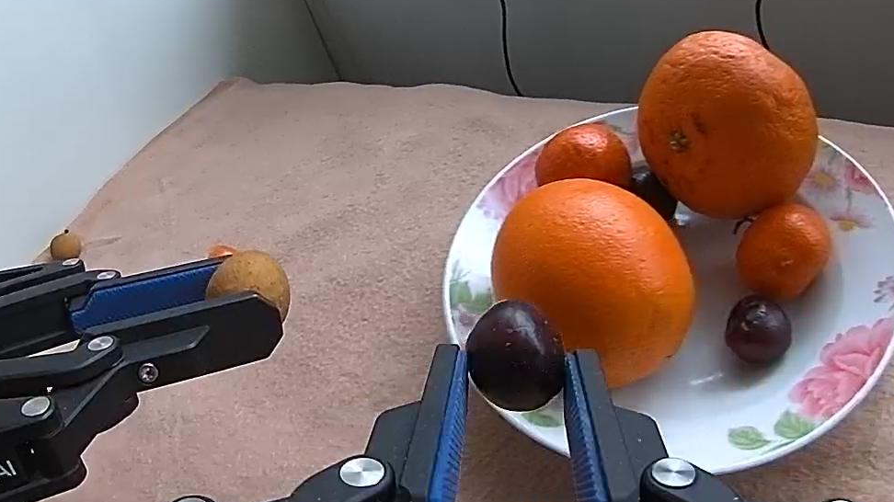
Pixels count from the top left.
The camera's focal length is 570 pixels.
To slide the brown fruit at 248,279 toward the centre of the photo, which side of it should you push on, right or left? left
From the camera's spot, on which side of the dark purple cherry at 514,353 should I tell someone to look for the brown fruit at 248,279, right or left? left
